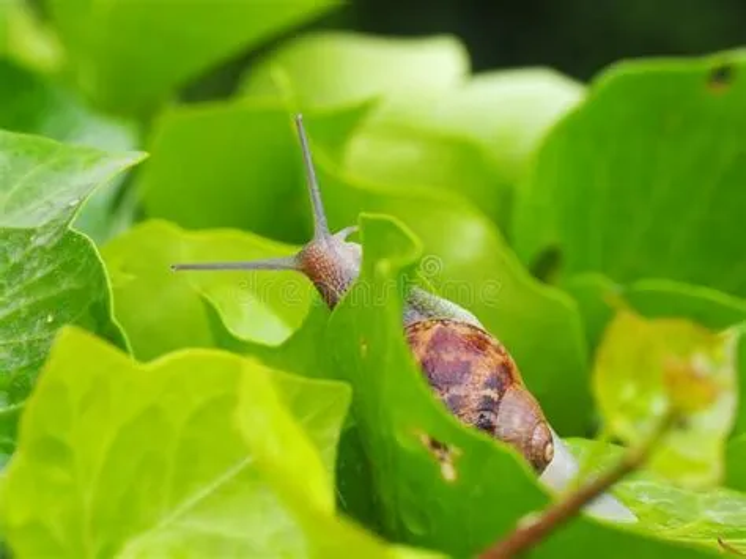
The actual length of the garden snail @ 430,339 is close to 2.7 inches.
